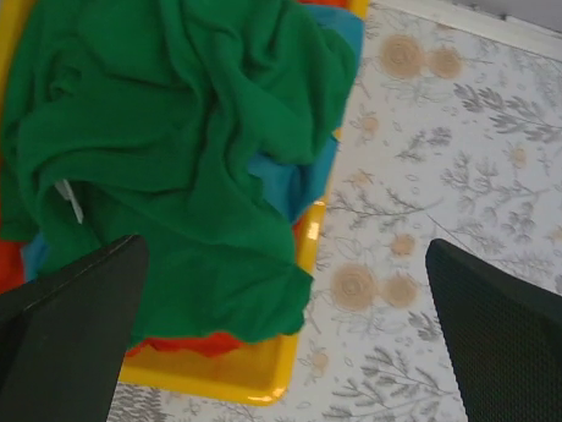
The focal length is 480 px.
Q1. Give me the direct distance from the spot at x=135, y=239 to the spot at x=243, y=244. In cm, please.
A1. Approx. 11.8 cm.

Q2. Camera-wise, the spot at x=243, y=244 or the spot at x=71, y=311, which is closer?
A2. The spot at x=71, y=311.

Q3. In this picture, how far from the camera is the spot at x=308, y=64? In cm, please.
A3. Approx. 26.6 cm.

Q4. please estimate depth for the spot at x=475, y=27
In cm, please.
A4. Approx. 42.3 cm.

